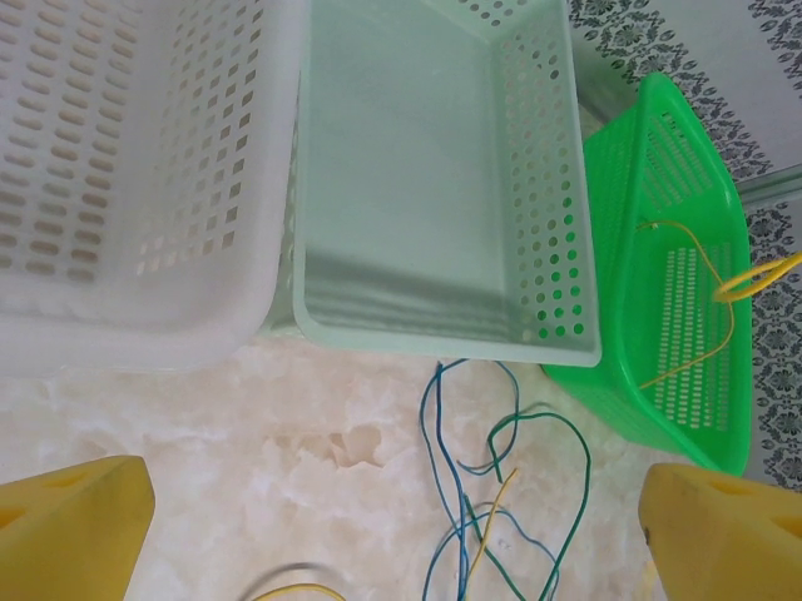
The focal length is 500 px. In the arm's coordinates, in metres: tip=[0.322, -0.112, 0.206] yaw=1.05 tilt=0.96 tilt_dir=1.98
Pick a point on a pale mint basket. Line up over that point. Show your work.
Pale mint basket: at (439, 228)
Going straight down, the gripper lands at: (135, 452)
Error right in the picture ≈ 0.198 m
Error up in the picture ≈ 0.169 m
Picture right, in the arm's axes = (cos(yaw), sin(yaw)) = (cos(1.05), sin(1.05)) = (0.498, 0.867)
Picture up, in the arm's axes = (-sin(yaw), cos(yaw)) = (-0.867, 0.498)
Move = error right × picture right + error up × picture up = 0.198 × (0.498, 0.867) + 0.169 × (-0.867, 0.498) = (-0.048, 0.256) m
Target = tip + move = (0.322, -0.112) + (-0.048, 0.256) = (0.274, 0.144) m
Distance to move = √((-0.048)² + 0.256²) = 0.260 m
Lined up before the move (within 0.02 m)? 0.260 ≥ 0.02, so no
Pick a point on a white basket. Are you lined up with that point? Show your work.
White basket: at (148, 109)
Going straight down, the gripper lands at: (135, 452)
Error right in the picture ≈ -0.019 m (as if seen from straight overhead; perspective puts the point's pixel right of the landing spot)
Error up in the picture ≈ 0.176 m
Picture right, in the arm's axes = (cos(yaw), sin(yaw)) = (cos(1.05), sin(1.05)) = (0.498, 0.867)
Picture up, in the arm's axes = (-sin(yaw), cos(yaw)) = (-0.867, 0.498)
Move = error right × picture right + error up × picture up = -0.019 × (0.498, 0.867) + 0.176 × (-0.867, 0.498) = (-0.162, 0.071) m
Target = tip + move = (0.322, -0.112) + (-0.162, 0.071) = (0.160, -0.041) m
Distance to move = √((-0.162)² + 0.071²) = 0.177 m
Lined up (within 0.02 m)? 0.177 ≥ 0.02, so no
